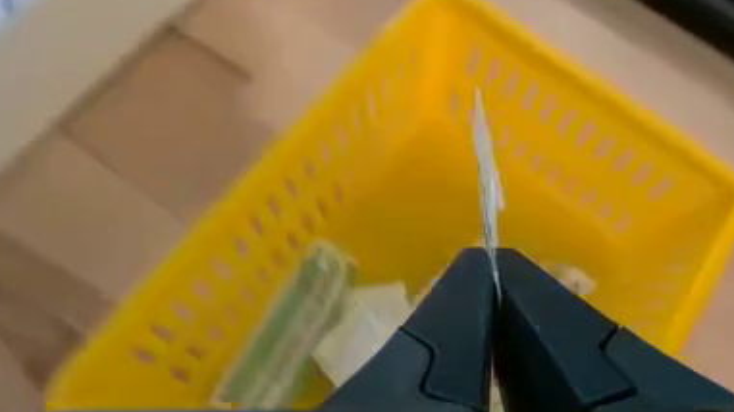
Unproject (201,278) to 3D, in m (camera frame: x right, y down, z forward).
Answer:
(-0.041, 0.018, 0.164)

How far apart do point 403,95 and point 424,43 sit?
0.02m

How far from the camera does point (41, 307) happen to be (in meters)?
0.21

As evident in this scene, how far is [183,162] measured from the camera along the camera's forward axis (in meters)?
0.22

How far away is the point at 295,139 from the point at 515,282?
0.09m

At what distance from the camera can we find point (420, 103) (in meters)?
0.21

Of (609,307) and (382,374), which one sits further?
(609,307)

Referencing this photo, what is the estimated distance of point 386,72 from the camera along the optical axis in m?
0.19

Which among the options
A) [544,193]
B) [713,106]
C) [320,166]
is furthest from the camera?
[713,106]

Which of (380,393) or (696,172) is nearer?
(380,393)

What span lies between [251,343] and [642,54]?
0.612 feet

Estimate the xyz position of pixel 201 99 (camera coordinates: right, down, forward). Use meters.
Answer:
(-0.058, -0.039, 0.232)

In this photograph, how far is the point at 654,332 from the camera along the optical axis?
0.16 metres

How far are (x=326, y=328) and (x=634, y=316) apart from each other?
9.2 cm

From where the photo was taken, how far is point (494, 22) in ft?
0.59

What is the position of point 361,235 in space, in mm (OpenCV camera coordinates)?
(-1, 10, 213)

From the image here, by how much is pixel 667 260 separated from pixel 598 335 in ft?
0.42

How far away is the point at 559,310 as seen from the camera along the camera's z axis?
0.261 feet

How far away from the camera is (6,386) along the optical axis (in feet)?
0.65

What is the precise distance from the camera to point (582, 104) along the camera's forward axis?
0.18 m

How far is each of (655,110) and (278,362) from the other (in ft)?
0.56

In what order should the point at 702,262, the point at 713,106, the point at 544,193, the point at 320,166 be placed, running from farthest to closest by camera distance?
the point at 713,106, the point at 544,193, the point at 320,166, the point at 702,262

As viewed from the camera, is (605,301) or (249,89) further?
(249,89)
